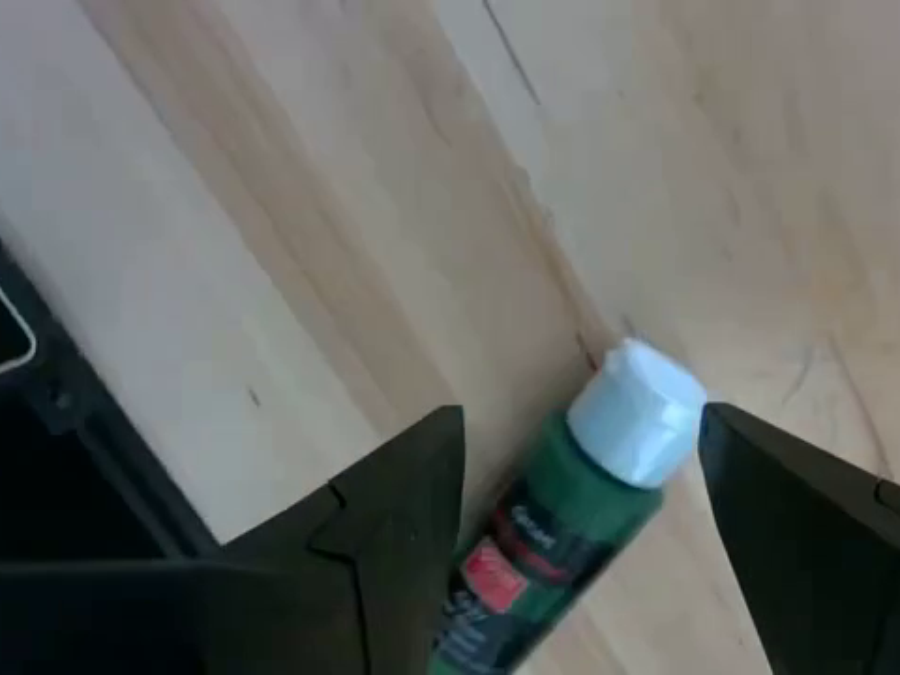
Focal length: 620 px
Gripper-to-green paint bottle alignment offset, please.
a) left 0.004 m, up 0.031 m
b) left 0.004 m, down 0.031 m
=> b) left 0.004 m, down 0.031 m
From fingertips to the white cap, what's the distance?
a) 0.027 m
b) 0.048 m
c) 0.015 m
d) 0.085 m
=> a) 0.027 m
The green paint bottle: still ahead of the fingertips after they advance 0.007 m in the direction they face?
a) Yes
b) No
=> a) Yes
